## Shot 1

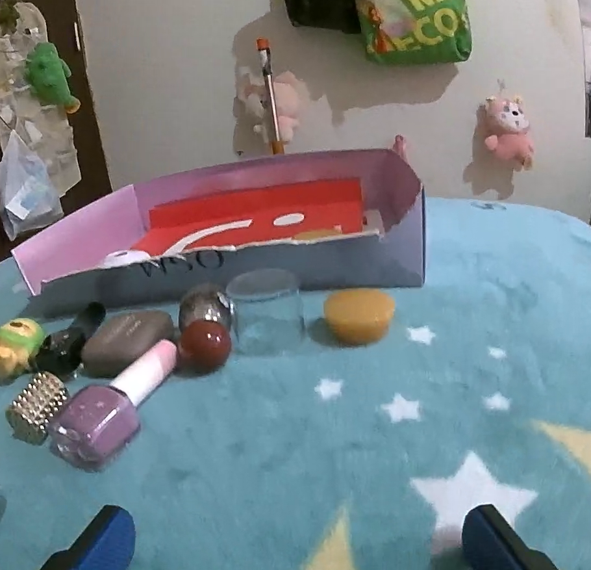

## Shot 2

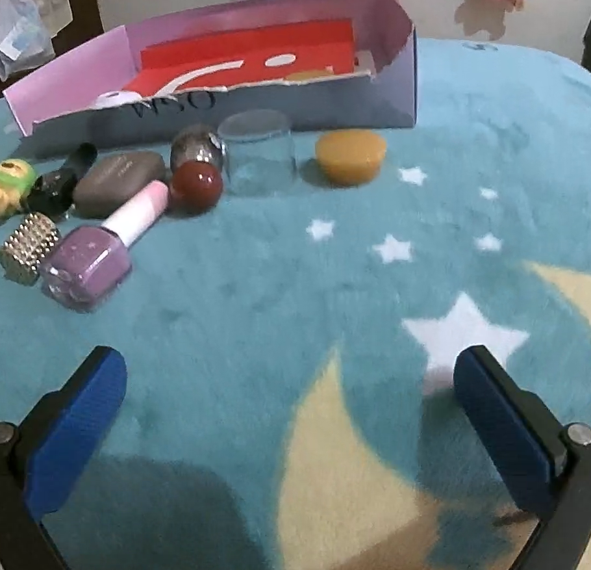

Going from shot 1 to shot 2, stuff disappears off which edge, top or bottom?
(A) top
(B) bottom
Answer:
A
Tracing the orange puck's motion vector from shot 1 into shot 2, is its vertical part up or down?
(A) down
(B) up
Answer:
B
